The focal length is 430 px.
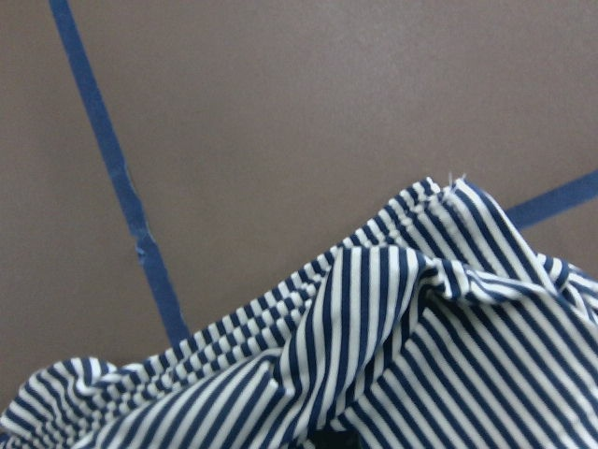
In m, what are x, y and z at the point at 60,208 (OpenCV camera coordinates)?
(-0.115, -0.007, 0.207)

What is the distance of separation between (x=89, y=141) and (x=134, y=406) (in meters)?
0.12

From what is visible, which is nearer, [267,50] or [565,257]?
[565,257]

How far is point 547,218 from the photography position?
0.582 ft

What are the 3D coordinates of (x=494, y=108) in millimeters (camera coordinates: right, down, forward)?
(85, -50, 188)

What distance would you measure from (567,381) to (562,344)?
0.50 inches

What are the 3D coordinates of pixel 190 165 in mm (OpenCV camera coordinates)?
(-51, -27, 202)

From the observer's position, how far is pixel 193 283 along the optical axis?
0.632ft

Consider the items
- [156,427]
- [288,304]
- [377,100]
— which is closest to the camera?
[156,427]

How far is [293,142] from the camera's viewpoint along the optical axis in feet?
0.65

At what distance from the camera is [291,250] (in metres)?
0.19

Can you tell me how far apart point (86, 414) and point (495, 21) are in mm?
241

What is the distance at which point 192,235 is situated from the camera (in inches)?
7.74

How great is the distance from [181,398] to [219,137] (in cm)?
11.3

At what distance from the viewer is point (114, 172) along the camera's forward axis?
207 millimetres

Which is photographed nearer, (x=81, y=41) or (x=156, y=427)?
(x=156, y=427)

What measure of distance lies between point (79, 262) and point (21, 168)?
5.8cm

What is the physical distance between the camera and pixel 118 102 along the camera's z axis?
0.21 m

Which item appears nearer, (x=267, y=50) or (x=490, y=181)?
(x=490, y=181)

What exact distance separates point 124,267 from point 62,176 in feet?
0.19

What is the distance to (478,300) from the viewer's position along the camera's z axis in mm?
156

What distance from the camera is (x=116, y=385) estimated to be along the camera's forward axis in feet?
0.56

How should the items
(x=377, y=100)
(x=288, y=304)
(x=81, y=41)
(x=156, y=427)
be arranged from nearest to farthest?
(x=156, y=427), (x=288, y=304), (x=377, y=100), (x=81, y=41)
